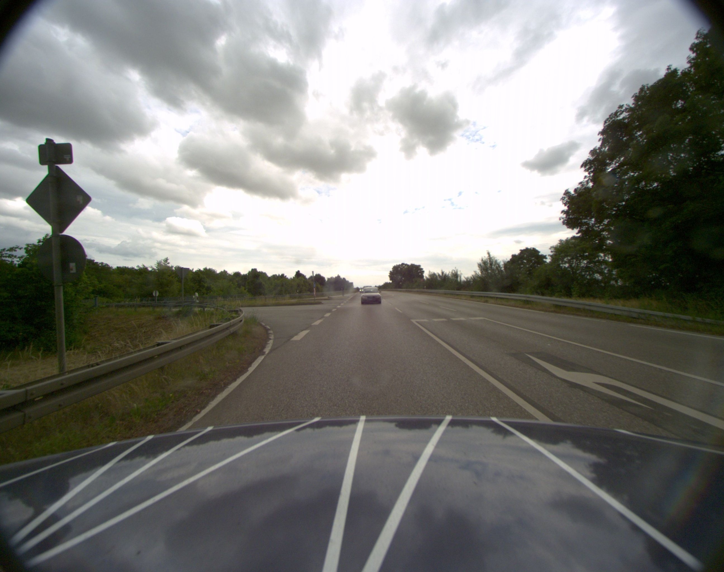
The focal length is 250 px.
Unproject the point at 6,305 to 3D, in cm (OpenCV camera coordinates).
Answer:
(-1673, 79, 1193)

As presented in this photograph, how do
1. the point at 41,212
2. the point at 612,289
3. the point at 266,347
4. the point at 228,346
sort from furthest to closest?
the point at 612,289, the point at 266,347, the point at 228,346, the point at 41,212

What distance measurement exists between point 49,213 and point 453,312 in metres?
14.4

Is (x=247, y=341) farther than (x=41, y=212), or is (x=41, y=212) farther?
(x=247, y=341)

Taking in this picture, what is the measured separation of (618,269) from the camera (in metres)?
15.1

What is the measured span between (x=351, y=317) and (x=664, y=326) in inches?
453

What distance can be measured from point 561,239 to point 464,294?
96.7 ft

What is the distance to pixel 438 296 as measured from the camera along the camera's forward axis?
3093 cm

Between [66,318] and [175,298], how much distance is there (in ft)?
89.3

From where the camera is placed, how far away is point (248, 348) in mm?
6485

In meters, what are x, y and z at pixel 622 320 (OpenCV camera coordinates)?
(9.33, 1.12, 9.15)

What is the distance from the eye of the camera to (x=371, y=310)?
54.8ft

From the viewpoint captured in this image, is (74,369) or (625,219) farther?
(625,219)

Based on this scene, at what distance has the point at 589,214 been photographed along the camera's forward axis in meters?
11.5

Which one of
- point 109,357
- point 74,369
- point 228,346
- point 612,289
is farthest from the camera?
point 612,289

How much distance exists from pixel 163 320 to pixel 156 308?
3128 millimetres

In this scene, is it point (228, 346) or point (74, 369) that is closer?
point (228, 346)

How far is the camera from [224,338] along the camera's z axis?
19.4 ft

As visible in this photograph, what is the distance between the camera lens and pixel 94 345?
1206 cm

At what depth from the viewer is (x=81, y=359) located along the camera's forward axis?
10.5 metres

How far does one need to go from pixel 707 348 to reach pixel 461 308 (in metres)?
10.3

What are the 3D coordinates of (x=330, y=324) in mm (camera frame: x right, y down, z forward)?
(-1431, 1559, 11000)

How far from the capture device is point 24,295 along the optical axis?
40.2ft
